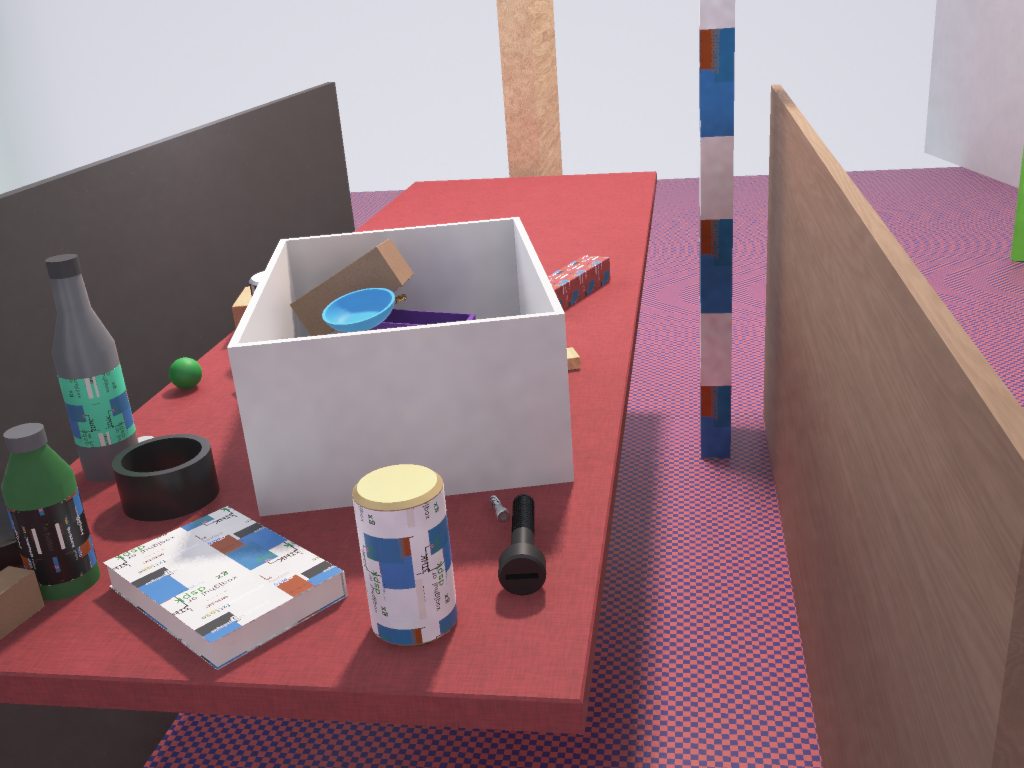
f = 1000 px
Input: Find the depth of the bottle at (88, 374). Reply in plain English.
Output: About 99.7 cm.
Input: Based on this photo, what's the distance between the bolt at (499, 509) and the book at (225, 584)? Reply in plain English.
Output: Just about 24.5 cm.
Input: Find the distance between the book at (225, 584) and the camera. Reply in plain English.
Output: Roughly 79.7 cm from the viewpoint.
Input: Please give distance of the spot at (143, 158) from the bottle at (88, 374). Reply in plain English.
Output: That's roughly 67.8 cm.
